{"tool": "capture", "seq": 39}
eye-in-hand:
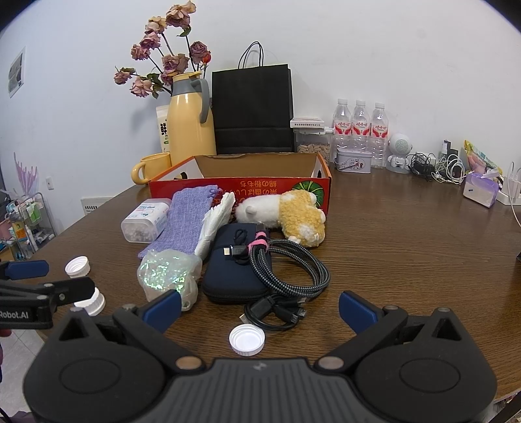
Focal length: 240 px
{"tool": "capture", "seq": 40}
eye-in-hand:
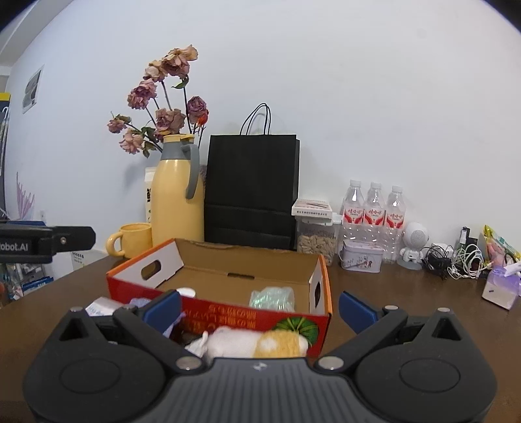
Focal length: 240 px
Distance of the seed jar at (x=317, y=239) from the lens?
60.4 centimeters
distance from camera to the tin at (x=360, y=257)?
57.9 centimeters
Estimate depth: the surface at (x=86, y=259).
105.2 centimeters
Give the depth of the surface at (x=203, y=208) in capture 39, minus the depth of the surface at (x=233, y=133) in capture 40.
-38.2 centimeters
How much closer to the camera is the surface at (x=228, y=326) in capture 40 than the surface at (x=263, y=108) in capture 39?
37.9 centimeters
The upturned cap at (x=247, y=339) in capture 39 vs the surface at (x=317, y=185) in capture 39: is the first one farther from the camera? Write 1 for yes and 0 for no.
0
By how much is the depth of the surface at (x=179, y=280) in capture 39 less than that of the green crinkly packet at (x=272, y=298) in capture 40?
9.7 centimeters
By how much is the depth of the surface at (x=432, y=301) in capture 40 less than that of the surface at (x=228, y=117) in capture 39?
28.9 centimeters
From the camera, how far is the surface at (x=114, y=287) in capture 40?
31.3 centimeters
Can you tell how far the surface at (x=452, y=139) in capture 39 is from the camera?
63.8 centimeters
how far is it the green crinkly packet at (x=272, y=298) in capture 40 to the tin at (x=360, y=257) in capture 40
36.1 centimeters
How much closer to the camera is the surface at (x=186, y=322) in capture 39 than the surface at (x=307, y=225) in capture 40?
38.3 centimeters
